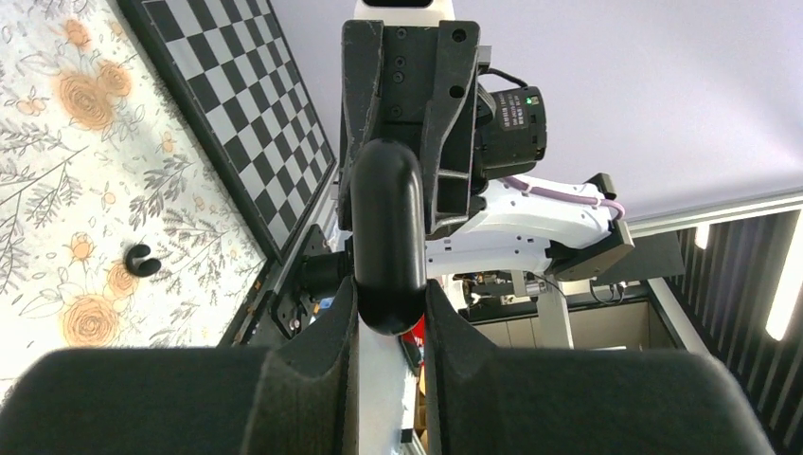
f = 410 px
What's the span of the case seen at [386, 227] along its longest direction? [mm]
Probably 63mm.
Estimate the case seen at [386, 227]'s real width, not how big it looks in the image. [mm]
I'd say 23mm.
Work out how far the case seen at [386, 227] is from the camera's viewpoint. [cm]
Approximately 13cm.
